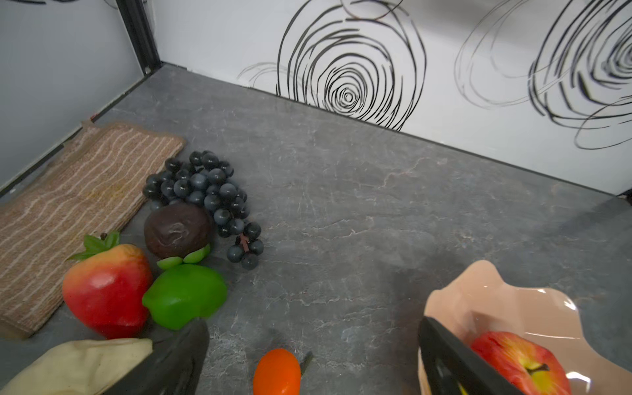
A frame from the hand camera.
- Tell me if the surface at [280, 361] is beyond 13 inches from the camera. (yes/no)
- no
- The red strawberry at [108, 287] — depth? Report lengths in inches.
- 7.2 inches
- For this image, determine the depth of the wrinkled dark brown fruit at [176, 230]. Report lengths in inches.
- 8.4 inches
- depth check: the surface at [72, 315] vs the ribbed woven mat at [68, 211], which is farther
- the ribbed woven mat at [68, 211]
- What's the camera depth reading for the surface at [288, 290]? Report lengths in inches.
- 10.0 inches
